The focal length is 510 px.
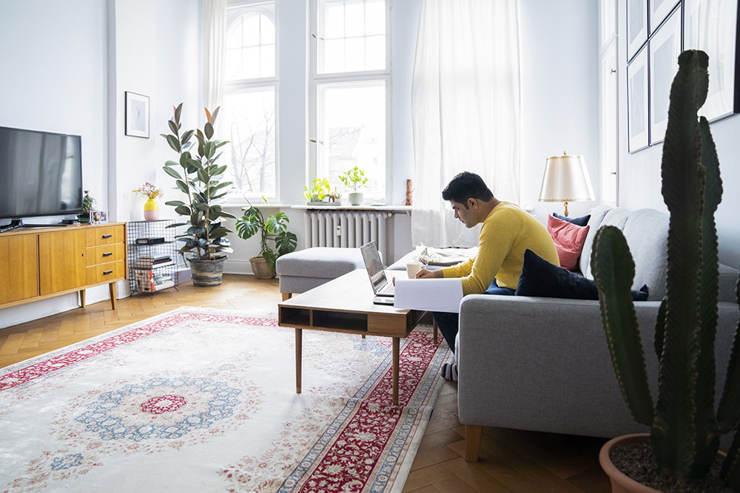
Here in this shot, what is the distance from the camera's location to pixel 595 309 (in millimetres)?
1555

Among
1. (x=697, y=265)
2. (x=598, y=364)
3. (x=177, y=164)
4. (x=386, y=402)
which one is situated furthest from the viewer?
(x=177, y=164)

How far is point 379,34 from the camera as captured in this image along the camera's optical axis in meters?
5.50

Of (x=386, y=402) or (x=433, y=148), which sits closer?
(x=386, y=402)

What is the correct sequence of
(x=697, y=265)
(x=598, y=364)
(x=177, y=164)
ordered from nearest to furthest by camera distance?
1. (x=697, y=265)
2. (x=598, y=364)
3. (x=177, y=164)

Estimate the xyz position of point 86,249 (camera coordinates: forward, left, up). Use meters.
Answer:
(3.86, 2.13, -0.02)

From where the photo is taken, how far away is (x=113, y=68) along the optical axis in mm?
4531

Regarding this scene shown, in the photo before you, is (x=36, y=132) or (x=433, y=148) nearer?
(x=36, y=132)

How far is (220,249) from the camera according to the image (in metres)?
5.38

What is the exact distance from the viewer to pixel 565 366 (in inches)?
62.9

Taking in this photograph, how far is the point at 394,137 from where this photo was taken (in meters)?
5.34

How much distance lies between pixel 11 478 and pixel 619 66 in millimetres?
3972

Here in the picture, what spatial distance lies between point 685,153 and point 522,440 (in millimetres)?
1248

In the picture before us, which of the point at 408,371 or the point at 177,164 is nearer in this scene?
the point at 408,371

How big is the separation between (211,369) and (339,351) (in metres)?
0.73

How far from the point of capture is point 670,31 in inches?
93.0

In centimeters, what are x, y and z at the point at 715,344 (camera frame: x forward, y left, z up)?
(147, -100, -28)

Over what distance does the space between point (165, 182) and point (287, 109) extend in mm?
1538

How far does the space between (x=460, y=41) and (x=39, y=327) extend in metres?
4.34

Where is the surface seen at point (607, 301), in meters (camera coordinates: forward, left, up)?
(1.12, -0.52, -0.12)

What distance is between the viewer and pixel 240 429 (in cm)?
199

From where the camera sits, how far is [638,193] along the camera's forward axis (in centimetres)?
308

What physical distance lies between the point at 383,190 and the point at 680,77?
179 inches
